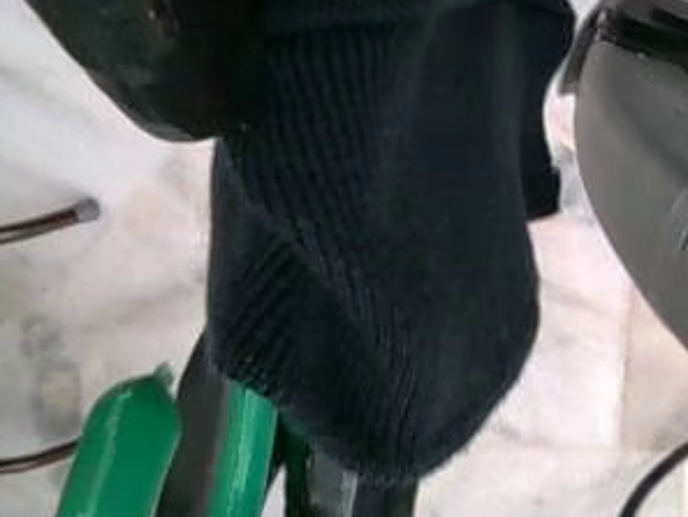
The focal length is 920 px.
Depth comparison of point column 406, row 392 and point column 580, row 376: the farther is point column 580, row 376.
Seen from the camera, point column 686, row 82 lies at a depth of forty-two centimetres.
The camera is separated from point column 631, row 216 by thirty-eight centimetres.
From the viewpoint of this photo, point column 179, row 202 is one hundred nine centimetres away.
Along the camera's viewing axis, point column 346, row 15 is nine centimetres out.
